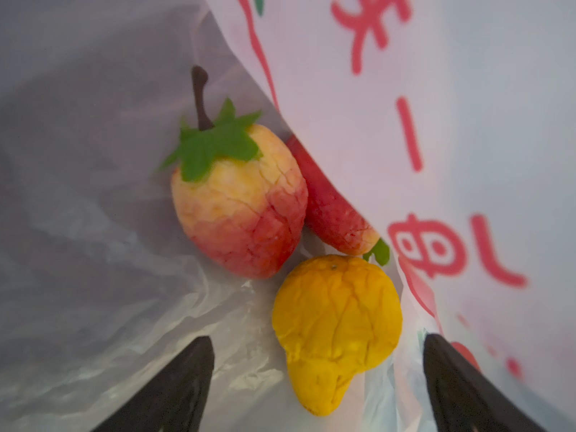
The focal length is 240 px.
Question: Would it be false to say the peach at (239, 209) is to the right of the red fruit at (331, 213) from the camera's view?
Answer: yes

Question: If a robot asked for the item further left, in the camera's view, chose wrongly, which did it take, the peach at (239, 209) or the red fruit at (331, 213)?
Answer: the red fruit

